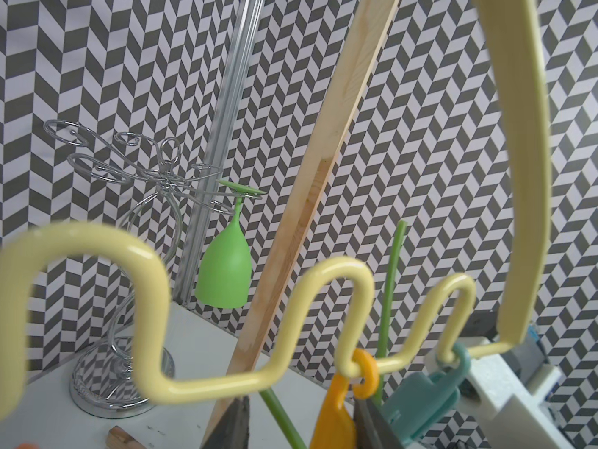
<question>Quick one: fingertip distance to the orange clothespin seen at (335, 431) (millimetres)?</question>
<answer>Estimated at 17 mm.</answer>
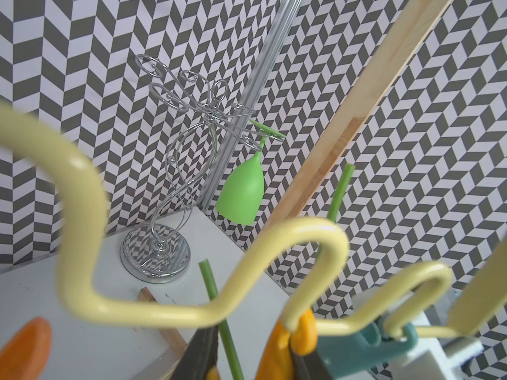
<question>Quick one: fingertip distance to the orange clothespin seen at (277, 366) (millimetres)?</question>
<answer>Estimated at 28 mm.</answer>
